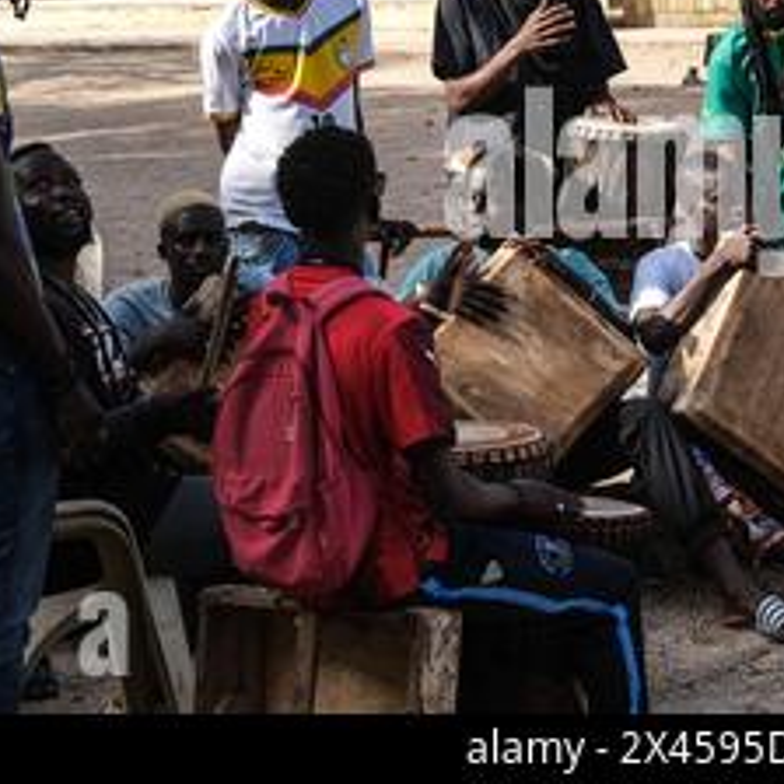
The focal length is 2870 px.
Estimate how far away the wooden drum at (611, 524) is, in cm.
579.7
